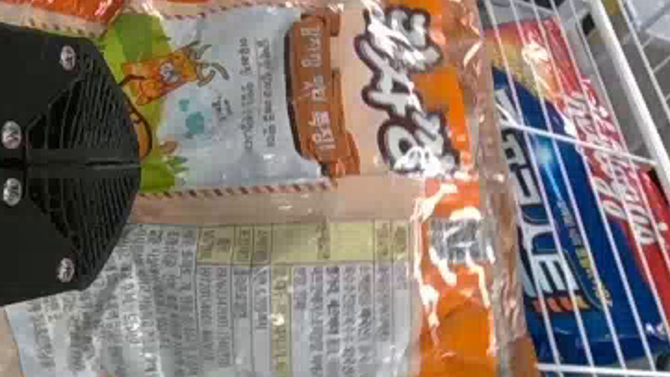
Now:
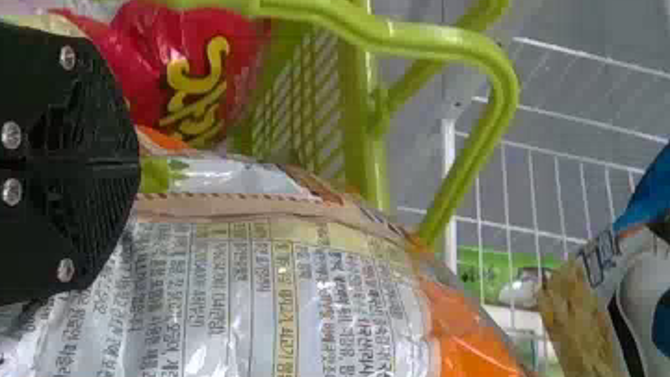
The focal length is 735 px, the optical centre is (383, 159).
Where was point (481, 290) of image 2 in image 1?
hidden
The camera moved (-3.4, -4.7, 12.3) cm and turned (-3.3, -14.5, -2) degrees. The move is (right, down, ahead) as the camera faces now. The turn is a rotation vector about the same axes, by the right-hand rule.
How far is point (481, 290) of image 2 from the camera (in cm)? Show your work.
Same point in image 1: hidden, so can't triangulate
Depth ≈ 77.3 cm
